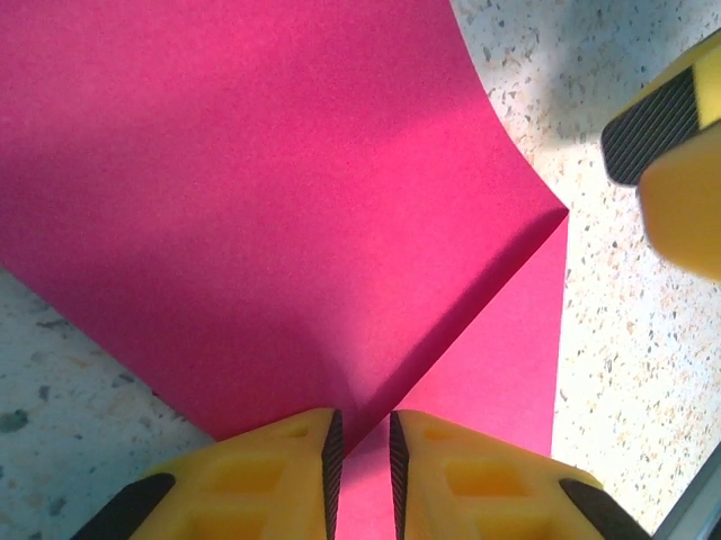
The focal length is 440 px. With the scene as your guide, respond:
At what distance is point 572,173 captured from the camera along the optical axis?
0.13 m

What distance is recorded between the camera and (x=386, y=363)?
9.6cm

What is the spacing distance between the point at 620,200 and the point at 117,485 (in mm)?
156

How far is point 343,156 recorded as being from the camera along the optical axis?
8.5cm

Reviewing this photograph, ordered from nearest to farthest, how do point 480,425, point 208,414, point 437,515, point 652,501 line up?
point 437,515, point 208,414, point 480,425, point 652,501

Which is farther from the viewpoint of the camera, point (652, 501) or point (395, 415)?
point (652, 501)

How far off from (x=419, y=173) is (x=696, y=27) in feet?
0.45

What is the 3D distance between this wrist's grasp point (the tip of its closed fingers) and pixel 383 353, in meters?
0.02

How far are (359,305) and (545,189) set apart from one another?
0.07 metres

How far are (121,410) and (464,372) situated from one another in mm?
76

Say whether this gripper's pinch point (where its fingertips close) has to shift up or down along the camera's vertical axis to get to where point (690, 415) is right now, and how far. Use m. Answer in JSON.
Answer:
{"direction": "down", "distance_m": 0.033}

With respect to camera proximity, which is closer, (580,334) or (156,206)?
(156,206)

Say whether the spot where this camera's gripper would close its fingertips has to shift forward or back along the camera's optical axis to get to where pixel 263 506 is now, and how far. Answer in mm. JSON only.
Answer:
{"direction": "back", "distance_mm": 37}

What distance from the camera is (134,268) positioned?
68mm

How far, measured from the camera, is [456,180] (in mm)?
101

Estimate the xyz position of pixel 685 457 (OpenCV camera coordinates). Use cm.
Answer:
(15.2, 8.8, 20.3)

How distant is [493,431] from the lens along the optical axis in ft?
0.40

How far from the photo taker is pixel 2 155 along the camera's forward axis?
0.06 meters

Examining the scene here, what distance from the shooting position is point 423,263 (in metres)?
0.10

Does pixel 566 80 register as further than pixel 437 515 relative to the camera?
Yes

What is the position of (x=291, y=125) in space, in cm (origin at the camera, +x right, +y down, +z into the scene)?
(-1.2, -2.6, 7.8)

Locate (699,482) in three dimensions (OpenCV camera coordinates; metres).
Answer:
(0.171, 0.108, 0.220)

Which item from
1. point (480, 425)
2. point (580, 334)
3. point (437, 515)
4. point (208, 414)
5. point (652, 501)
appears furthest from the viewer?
point (652, 501)

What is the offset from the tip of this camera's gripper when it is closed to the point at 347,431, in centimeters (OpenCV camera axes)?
(-0.4, 0.0, 0.1)

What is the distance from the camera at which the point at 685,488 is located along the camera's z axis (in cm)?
20.9

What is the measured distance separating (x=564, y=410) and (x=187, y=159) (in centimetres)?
13.6

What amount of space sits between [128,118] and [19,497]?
0.06 m
